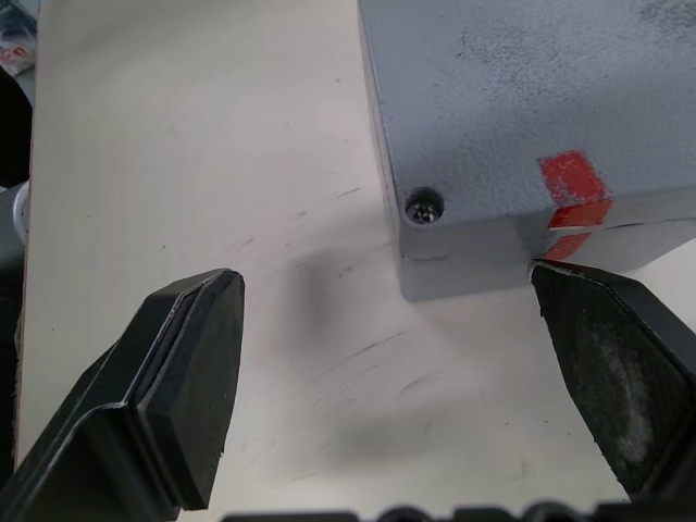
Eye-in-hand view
Distance of the spot at pixel (457, 46) from the lens?
Answer: 9.0 cm
Which has the larger distance to the camera, the spot at pixel (591, 274) or the spot at pixel (401, 405)?
Answer: the spot at pixel (401, 405)
Which would the camera see as farther away: the spot at pixel (497, 199) or the spot at pixel (406, 447)?
Answer: the spot at pixel (406, 447)
Compute the depth of the spot at pixel (455, 87) in camera coordinates.
Answer: 8.6 cm
Need depth of the spot at pixel (221, 408) from the camera.
Answer: 7.7 cm
Estimate the distance that separates the spot at pixel (591, 274) and the spot at pixel (457, 46).
Answer: 5.5 cm
